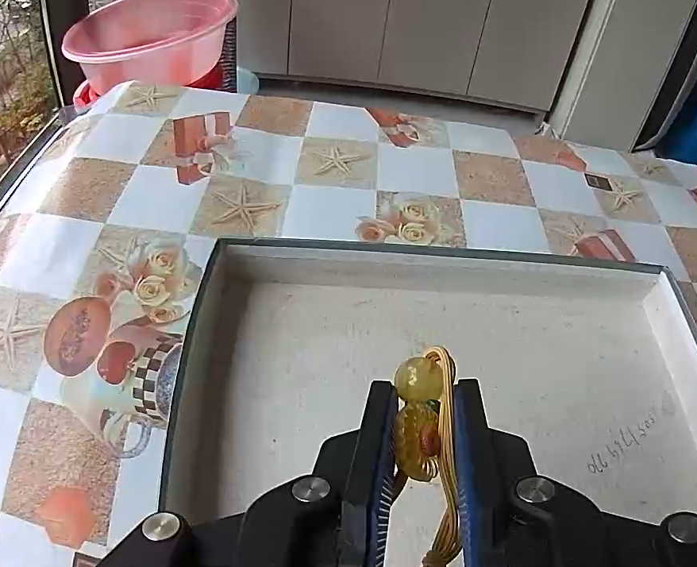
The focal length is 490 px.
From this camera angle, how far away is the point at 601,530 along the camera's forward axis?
0.064 metres

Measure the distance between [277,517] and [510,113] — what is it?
1.656m

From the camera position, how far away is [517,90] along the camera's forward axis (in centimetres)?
142.7

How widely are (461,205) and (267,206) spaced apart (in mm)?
143

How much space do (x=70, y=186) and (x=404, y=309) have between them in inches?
10.42

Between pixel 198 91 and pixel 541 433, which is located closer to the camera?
pixel 541 433

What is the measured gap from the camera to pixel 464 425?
99mm

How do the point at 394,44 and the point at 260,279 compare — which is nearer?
the point at 260,279

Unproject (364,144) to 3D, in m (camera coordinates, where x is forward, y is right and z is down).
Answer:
(0.401, 0.012, -0.116)

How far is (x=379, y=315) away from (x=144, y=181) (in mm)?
204

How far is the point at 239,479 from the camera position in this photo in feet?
0.709

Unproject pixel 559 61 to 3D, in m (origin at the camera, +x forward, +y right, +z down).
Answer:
(1.312, 0.637, -0.697)

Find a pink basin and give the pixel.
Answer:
(152, 36)

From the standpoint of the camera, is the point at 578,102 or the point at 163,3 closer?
the point at 163,3

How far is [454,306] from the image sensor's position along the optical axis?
29.1cm

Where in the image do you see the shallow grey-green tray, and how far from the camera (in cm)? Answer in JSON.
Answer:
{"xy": [421, 259], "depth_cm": 28.0}

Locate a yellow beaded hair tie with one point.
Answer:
(419, 426)

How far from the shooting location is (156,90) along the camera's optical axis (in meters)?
0.423

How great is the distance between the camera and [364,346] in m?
0.269

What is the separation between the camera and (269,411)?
0.241 metres
